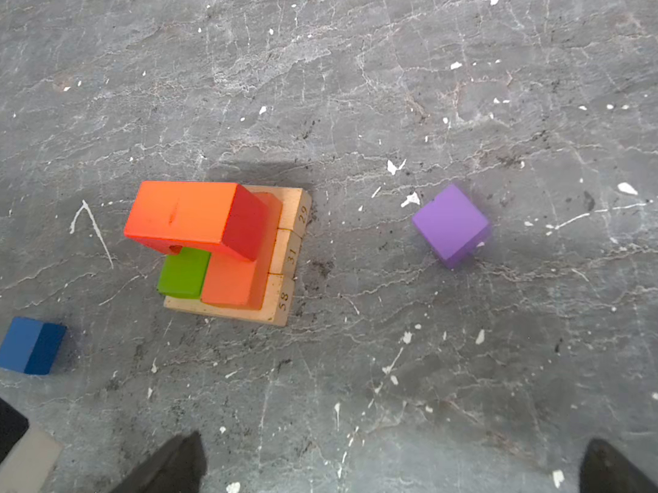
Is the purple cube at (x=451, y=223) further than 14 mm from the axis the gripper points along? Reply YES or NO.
YES.
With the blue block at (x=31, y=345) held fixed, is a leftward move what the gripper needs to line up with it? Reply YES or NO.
YES.
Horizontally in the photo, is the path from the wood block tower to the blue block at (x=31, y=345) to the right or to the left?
Left.
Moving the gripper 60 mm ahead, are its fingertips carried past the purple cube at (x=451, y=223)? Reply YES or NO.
NO.
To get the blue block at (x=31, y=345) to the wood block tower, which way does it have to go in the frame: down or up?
Up.
